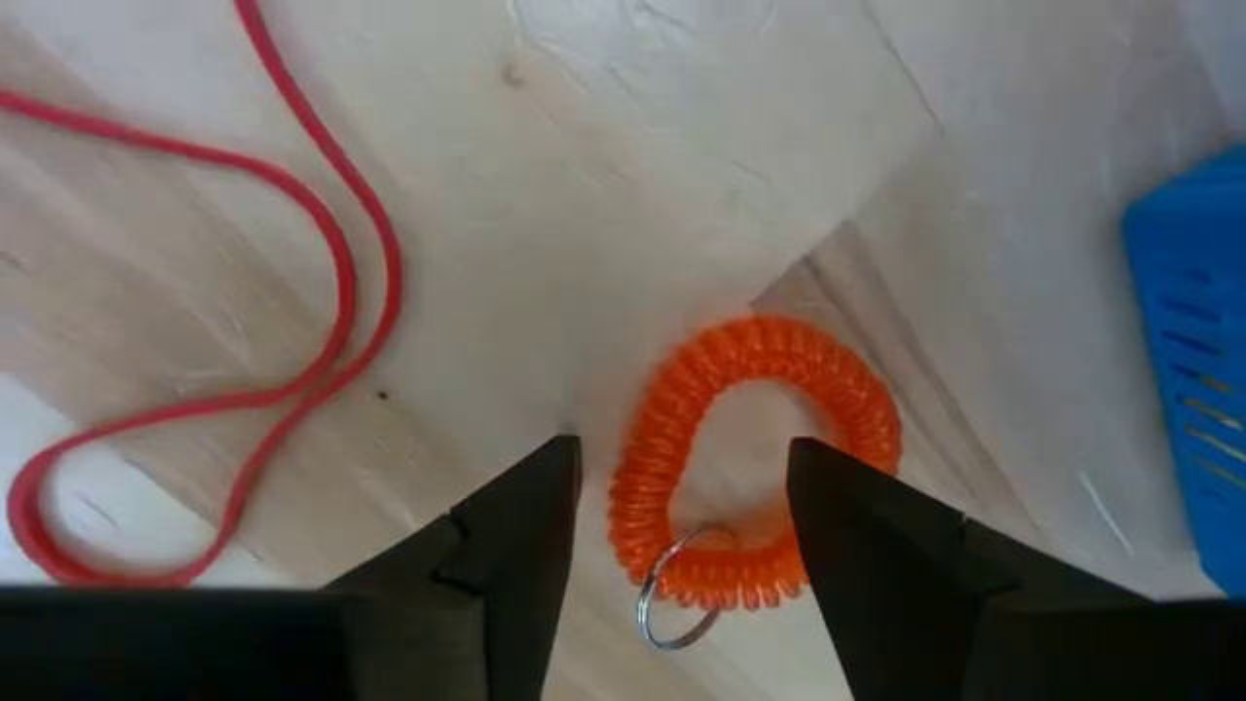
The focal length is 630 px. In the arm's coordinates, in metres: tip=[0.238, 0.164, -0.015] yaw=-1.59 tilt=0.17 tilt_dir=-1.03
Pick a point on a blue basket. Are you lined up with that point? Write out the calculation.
Blue basket: at (1188, 222)
Where the gripper would land: (685, 459)
Gap right in the picture ≈ 0.080 m
Gap up in the picture ≈ 0.041 m
Picture right, in the arm's axes = (cos(yaw), sin(yaw)) = (cos(-1.59), sin(-1.59)) = (-0.019, -1.000)
Picture up, in the arm's axes = (-sin(yaw), cos(yaw)) = (1.000, -0.019)
Move = gap right × picture right + gap up × picture up = 0.080 × (-0.019, -1.000) + 0.041 × (1.000, -0.019) = (0.039, -0.081) m
Goal = tip + move = (0.238, 0.164) + (0.039, -0.081) = (0.277, 0.083) m
Distance to move = √(0.039² + (-0.081)²) = 0.090 m
Lined up (within 0.02 m)? 0.090 ≥ 0.02, so no
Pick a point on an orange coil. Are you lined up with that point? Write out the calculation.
Orange coil: at (764, 347)
Where the gripper would land: (685, 459)
Gap right in the picture ≈ 0.012 m
Gap up in the picture ≈ 0.020 m
Picture right, in the arm's axes = (cos(yaw), sin(yaw)) = (cos(-1.59), sin(-1.59)) = (-0.019, -1.000)
Picture up, in the arm's axes = (-sin(yaw), cos(yaw)) = (1.000, -0.019)
Move = gap right × picture right + gap up × picture up = 0.012 × (-0.019, -1.000) + 0.020 × (1.000, -0.019) = (0.020, -0.012) m
Goal = tip + move = (0.238, 0.164) + (0.020, -0.012) = (0.258, 0.152) m
Distance to move = √(0.020² + (-0.012)²) = 0.023 m
Lined up (within 0.02 m)? 0.023 ≥ 0.02, so no
